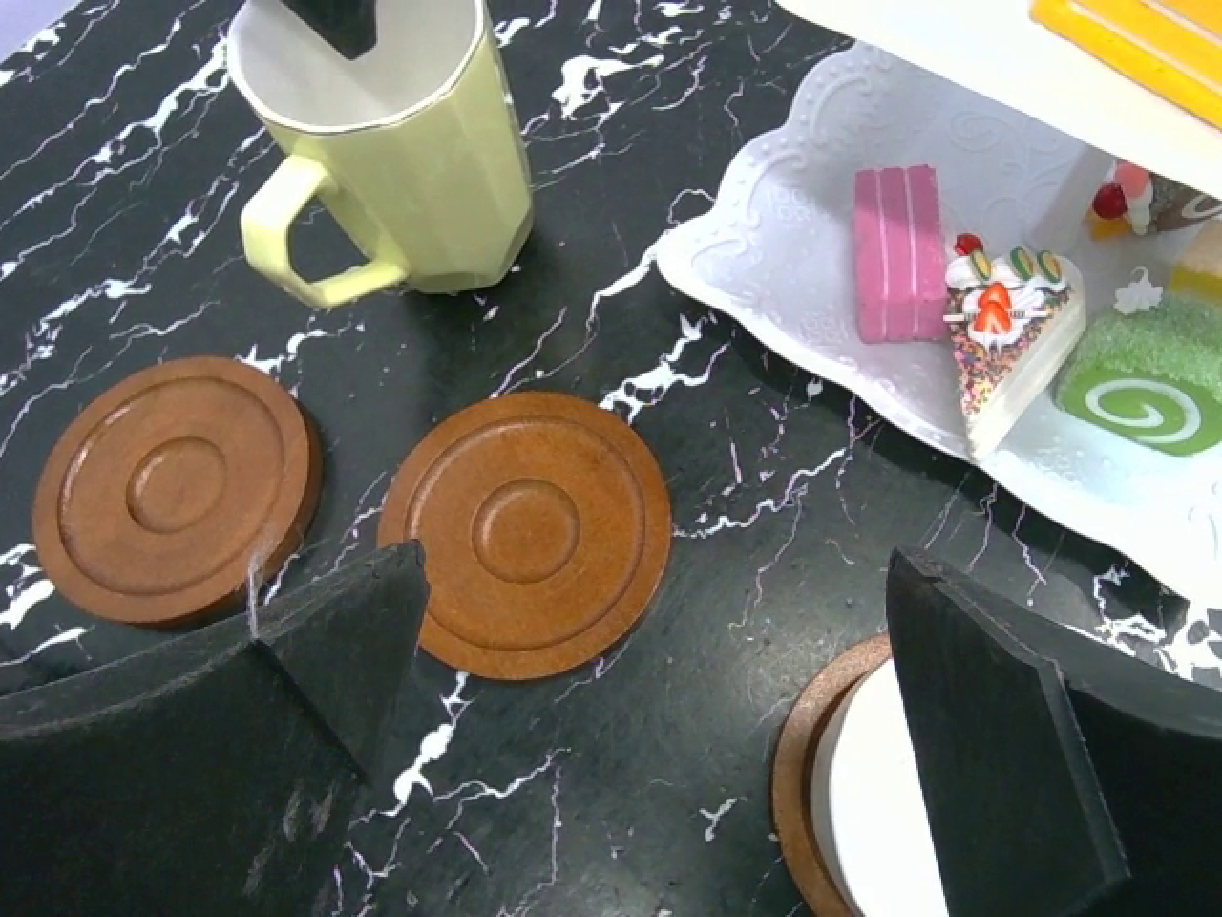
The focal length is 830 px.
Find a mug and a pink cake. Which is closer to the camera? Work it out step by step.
Mug: pixel (390, 123), depth ≈ 24.7 cm
Pink cake: pixel (902, 287), depth ≈ 30.8 cm
Comparison: 24.7 < 30.8
Closer: mug
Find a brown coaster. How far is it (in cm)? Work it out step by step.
Location: (176, 497)
Opposite edges: (50, 576), (299, 409)
Size in the image = √((299 − 50)² + (576 − 409)²) = 300 px
True size ≈ 10.9 cm
Depth = focal length × true size ÷ size in the image = 830 × 10.9 ÷ 300 = 30.2 cm
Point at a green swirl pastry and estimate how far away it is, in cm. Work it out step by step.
Location: (1144, 386)
Opposite edges: (1133, 440), (1189, 300)
Size in the image = √((1189 − 1133)² + (440 − 300)²) = 151 px
True size ≈ 5.4 cm
Depth = focal length × true size ÷ size in the image = 830 × 5.4 ÷ 151 = 29.7 cm
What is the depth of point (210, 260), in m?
0.370
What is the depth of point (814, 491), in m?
0.317
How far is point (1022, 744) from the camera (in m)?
0.089
